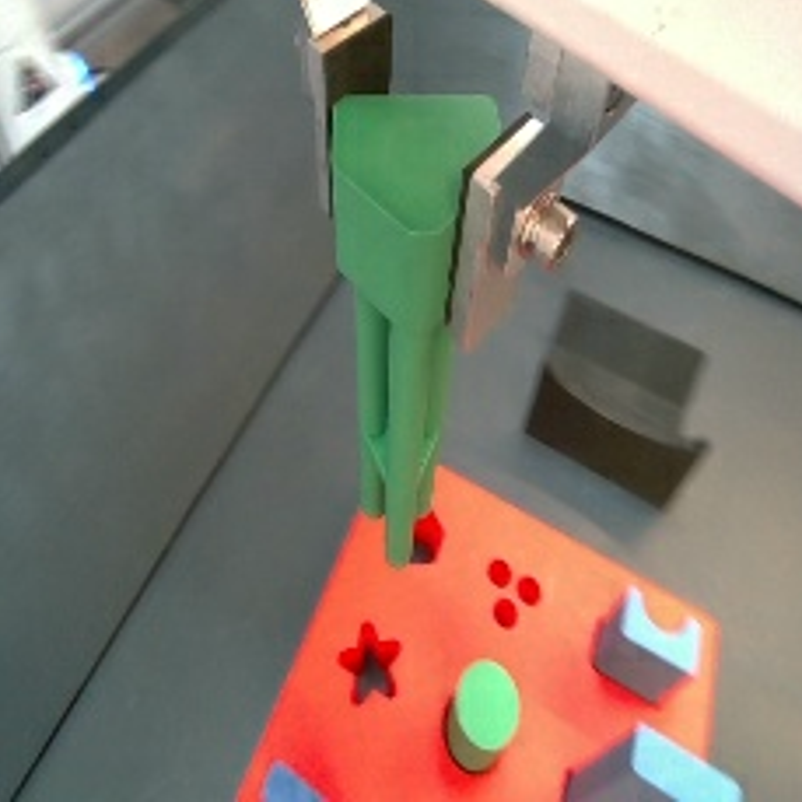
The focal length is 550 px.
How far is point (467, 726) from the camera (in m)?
0.274
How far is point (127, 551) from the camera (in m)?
0.398
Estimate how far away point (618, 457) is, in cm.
42.3
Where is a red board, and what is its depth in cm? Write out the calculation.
Location: (446, 614)
Endpoints: (306, 635), (716, 635)
Span in pixels = 716 - 306 = 410 px
Actual span ≈ 25.6 cm
Distance from the camera = focal length × actual span / span in pixels = 550 × 25.6 / 410 = 34.3 cm
